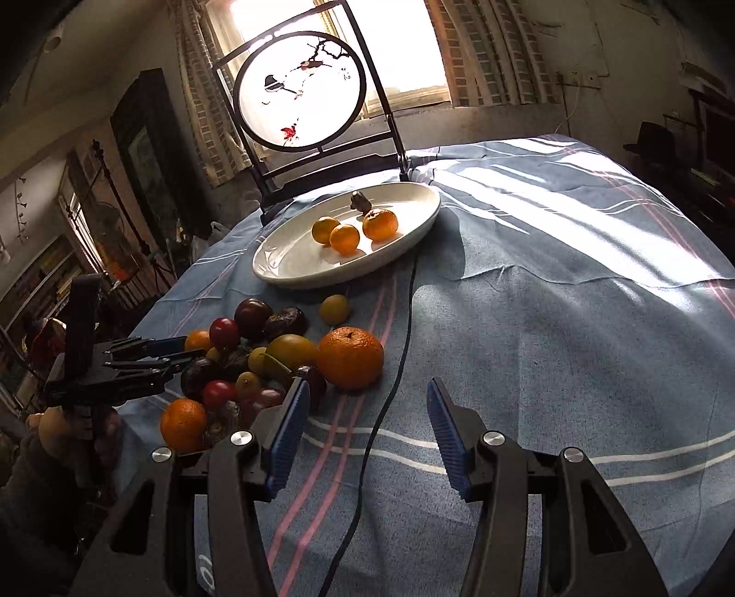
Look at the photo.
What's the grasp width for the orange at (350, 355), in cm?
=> I'd say 4.2 cm.
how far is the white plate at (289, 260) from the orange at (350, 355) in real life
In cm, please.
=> The distance is about 24.2 cm.
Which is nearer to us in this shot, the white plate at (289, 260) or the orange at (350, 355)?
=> That's the orange.
